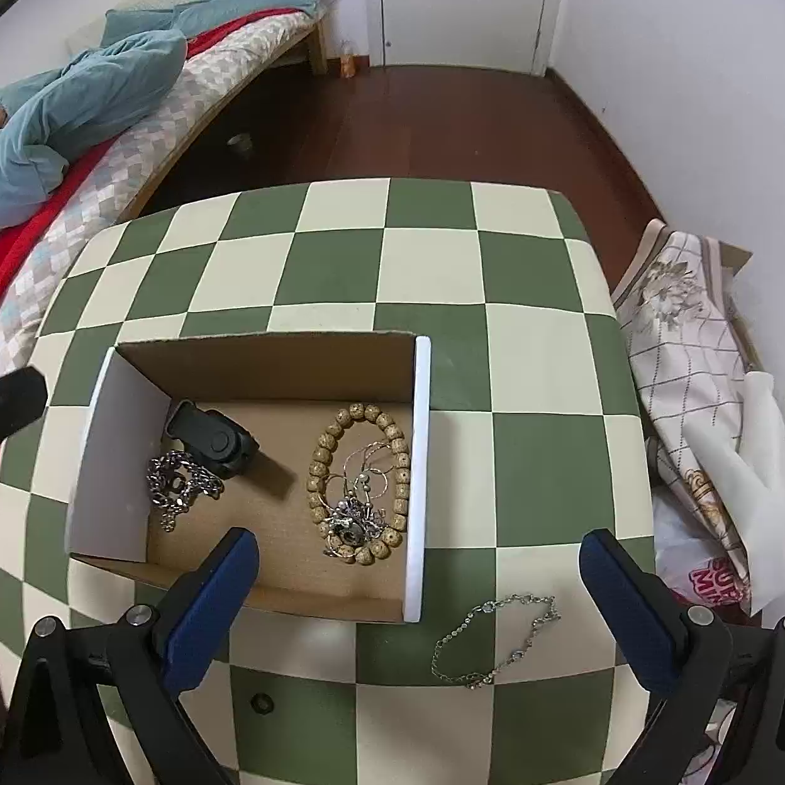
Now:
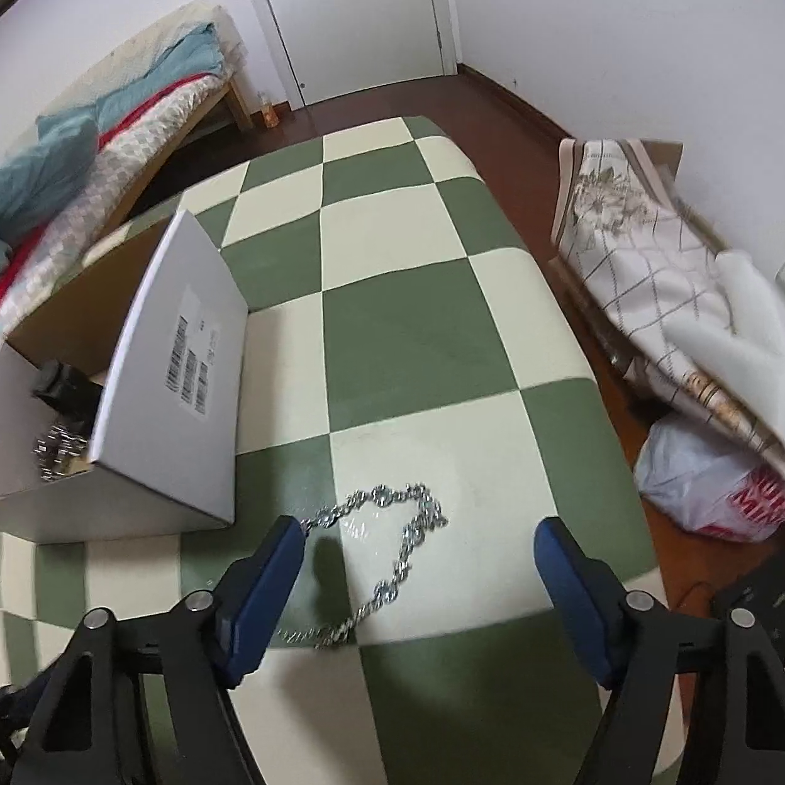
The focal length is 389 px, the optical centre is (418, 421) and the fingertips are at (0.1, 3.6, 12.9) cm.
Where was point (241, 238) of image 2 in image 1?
[397, 301]
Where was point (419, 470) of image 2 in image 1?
[553, 585]
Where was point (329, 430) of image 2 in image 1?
[496, 545]
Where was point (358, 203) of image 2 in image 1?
[521, 313]
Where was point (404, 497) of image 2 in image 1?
[539, 601]
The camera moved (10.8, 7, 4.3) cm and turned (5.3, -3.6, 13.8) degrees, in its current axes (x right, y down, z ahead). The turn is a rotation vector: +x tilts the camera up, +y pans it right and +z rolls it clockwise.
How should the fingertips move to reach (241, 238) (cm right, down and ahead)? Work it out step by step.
Same point in image 1: (397, 301)
Lens distortion: too large to triangulate
Depth by eye: about 22.5 cm
Right of the camera: about -12.2 cm
Down from the camera: about -12.5 cm
From the fingertips = (right, down, depth) - fingertips = (-12.2, -12.5, 22.5) - (0.1, 3.6, 12.9) = (-12.3, -16.1, 9.6) cm
Between the fingers? no
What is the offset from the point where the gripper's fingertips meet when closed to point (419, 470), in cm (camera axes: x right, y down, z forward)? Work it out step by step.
Same point in image 1: (553, 585)
Lens distortion: too large to triangulate
Depth by eye: about 13.9 cm
Right of the camera = (x - centre x) * depth / focal length = (419 - 418) * 13.9 / 389 = 0.0 cm
Down from the camera = (y - centre y) * depth / focal length = (470 - 421) * 13.9 / 389 = 1.8 cm
From the fingertips = (right, down, depth) - fingertips = (0.0, 1.8, 13.9) - (0.1, 3.6, 12.9) = (-0.1, -1.8, 1.0) cm
Between the fingers? maybe
